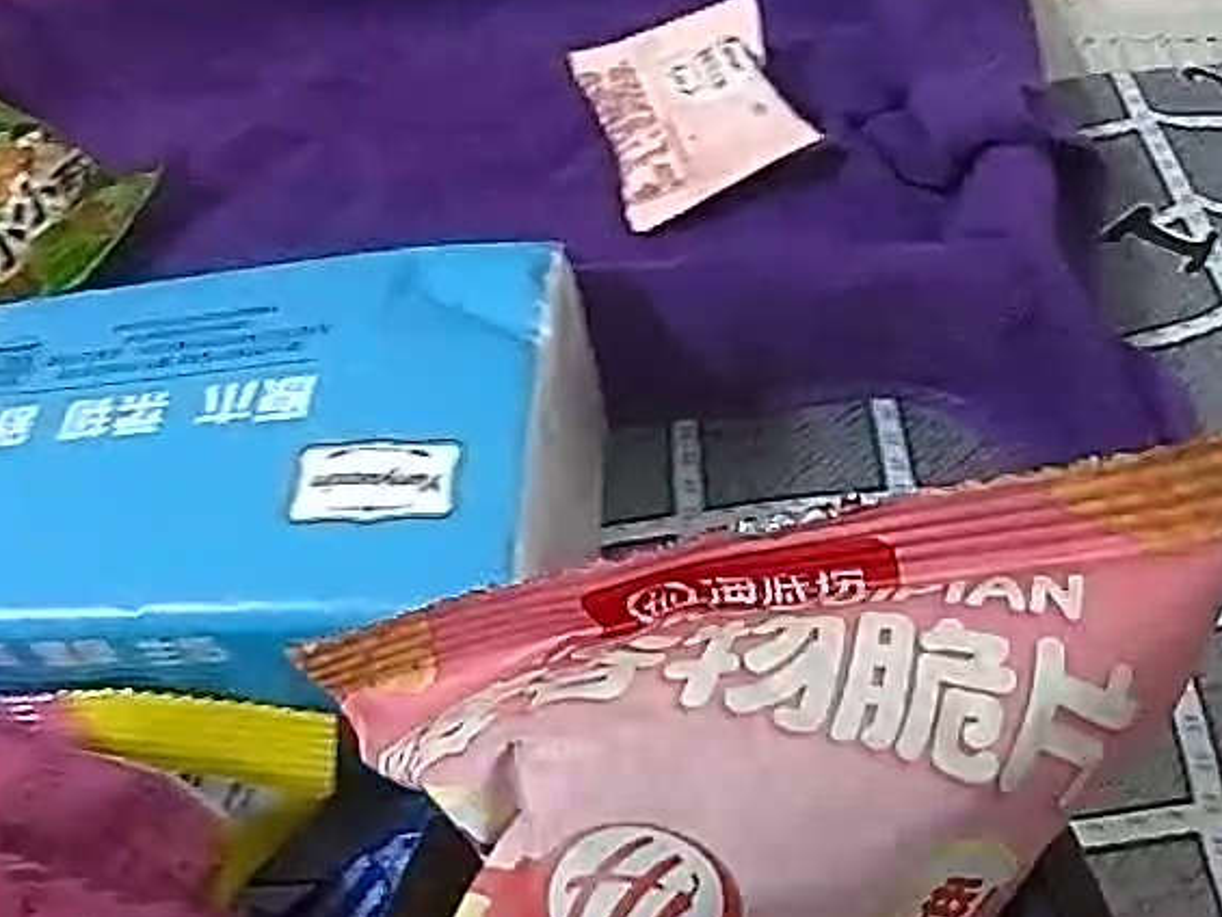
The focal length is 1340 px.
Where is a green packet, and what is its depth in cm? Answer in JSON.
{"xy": [20, 200], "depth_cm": 30.8}
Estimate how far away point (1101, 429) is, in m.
0.258
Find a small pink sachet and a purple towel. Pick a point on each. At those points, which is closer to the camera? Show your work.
Small pink sachet: at (693, 113), depth ≈ 32.7 cm
Purple towel: at (331, 94), depth ≈ 38.5 cm
Comparison: 32.7 < 38.5
Closer: small pink sachet
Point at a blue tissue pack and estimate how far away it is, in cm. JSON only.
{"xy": [176, 483], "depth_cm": 20.3}
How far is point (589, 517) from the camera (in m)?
0.251
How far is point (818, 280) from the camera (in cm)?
25.7
